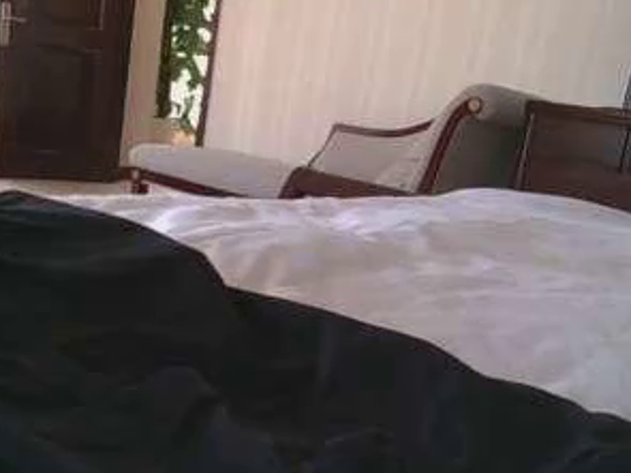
- Give the depth of the shirt @ (37, 364) relative to the camera.
- 0.39 metres
- Compare the depth of pixel (401, 309) and pixel (480, 116). Which is farther?
- pixel (480, 116)
- How much more distant than pixel (403, 290) is pixel (597, 114)?
- 2.47 metres
- How far off is pixel (229, 377) from whoever took this picture?
- 0.42 metres
- How much distance lies between pixel (401, 309) and the shirt @ (37, 364), point to point?
- 0.32 metres
- How far from the camera would you say pixel (28, 67) is?
- 5.01 metres
- Tell me the distance between the camera and pixel (31, 54).
- 5.01 metres
- how far apart pixel (480, 116) and pixel (28, 67)
- 3.01 metres
